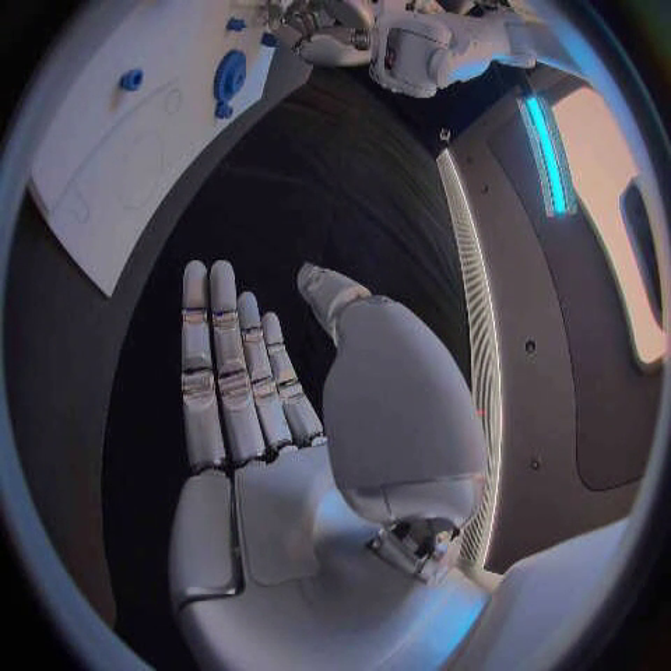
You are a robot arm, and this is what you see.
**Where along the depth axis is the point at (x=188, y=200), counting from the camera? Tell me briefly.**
Maybe 21.9cm.

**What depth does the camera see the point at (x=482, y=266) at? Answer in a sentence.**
It's about 124.6cm away.

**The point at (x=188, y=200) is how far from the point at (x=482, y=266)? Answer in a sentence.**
They're about 185.4cm apart.

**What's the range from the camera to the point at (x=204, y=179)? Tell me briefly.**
24.0cm.

